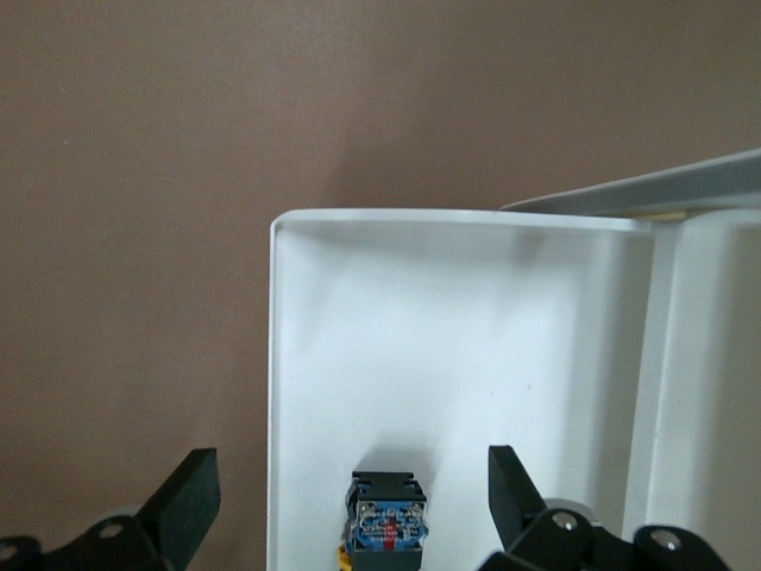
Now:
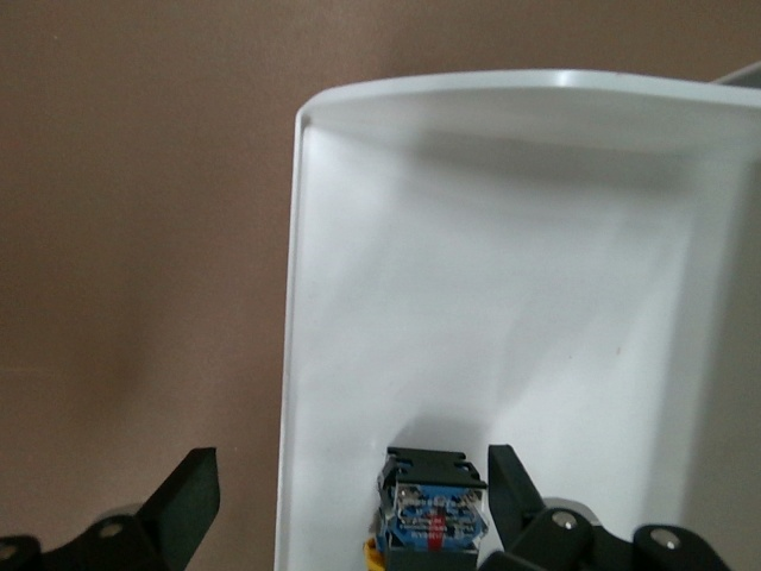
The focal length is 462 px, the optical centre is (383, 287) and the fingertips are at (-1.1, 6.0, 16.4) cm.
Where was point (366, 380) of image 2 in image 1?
[334, 420]
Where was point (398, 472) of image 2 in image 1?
[359, 492]
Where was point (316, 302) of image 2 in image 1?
[293, 361]
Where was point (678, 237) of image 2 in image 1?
[568, 302]
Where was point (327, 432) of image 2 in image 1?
[305, 462]
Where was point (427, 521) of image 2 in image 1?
[382, 528]
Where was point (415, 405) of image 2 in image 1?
[372, 437]
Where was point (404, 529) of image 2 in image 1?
[365, 536]
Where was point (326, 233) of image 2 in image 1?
[298, 309]
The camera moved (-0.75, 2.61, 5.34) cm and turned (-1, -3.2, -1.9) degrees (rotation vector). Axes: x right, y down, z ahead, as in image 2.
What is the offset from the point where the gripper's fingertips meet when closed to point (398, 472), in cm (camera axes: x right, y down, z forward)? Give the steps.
Match in image 1: (359, 492)
Lens distortion: small
Corrected for the turn = (359, 492) rotated by (1, 3.2, 1.9) degrees = (378, 482)
Disparity in x = 378 - 398 = -20 px
Pixels from centre = 378 - 383 = -5 px
Depth = (focal length * move right - pixels from centre * move ahead) / disparity = (462 * (-0.75) - (-5) * 5.34) / (-20) = (-346.5 - (-26.7)) / (-20) = -319.8 / (-20) = 16.0 cm
Right of the camera = (x - centre x) * depth / focal length = (398 - 383) * 16.0 / 462 = 0.5 cm
Down from the camera = (y - centre y) * depth / focal length = (472 - 287) * 16.0 / 462 = 6.4 cm
From the fingertips = (right, down, depth) - fingertips = (0.5, 6.4, 16.0) - (-1.1, 6.0, 16.4) = (1.6, 0.4, -0.4) cm
Is that point where the fingertips would close? yes
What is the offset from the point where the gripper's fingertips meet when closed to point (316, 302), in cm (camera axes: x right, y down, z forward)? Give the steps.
Match in image 1: (293, 361)
Lens distortion: small
Corrected for the turn = (293, 361) rotated by (1, 3.2, 1.9) degrees = (317, 350)
Disparity in y = 350 - 302 = 48 px
Pixels from centre = 350 - 287 = 63 px
Depth = (focal length * move down - pixels from centre * move ahead) / disparity = (462 * 2.61 - 63 * 5.34) / 48 = (1205.82 - 336.42) / 48 = 869.4 / 48 = 18.1 cm
Right of the camera = (x - centre x) * depth / focal length = (316 - 383) * 18.1 / 462 = -2.6 cm
Down from the camera = (y - centre y) * depth / focal length = (302 - 287) * 18.1 / 462 = 0.6 cm
From the fingertips = (right, down, depth) - fingertips = (-2.6, 0.6, 18.1) - (-1.1, 6.0, 16.4) = (-1.5, -5.4, 1.7) cm
Is that point where the fingertips would close? no
